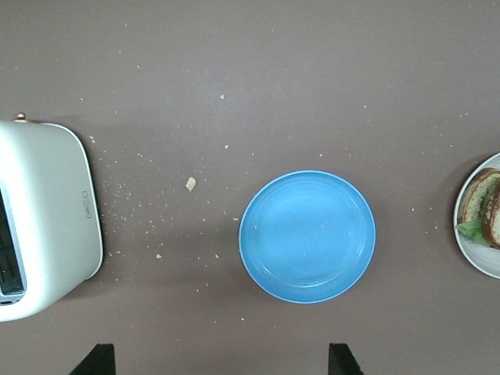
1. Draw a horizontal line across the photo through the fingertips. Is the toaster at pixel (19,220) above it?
Yes.
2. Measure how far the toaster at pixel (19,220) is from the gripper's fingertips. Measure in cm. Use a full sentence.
From the fingertips, the distance to the toaster at pixel (19,220) comes to 31.8 centimeters.
